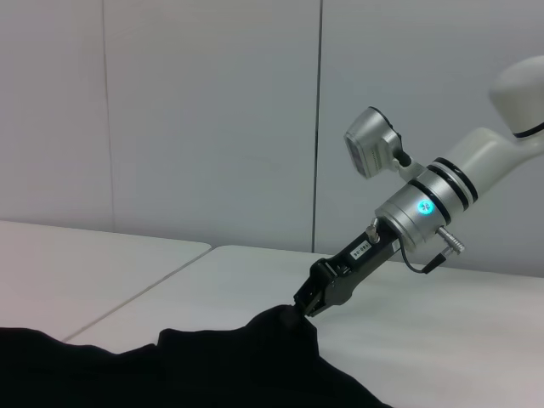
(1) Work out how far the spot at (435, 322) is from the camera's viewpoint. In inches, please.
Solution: 22.8 inches
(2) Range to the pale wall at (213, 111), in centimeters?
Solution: 85.6 centimeters
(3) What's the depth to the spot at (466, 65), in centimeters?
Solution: 74.5 centimeters
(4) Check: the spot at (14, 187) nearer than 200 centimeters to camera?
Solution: Yes
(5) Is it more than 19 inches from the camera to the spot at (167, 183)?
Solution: Yes
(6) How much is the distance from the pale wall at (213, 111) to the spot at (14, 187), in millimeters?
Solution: 423 millimeters
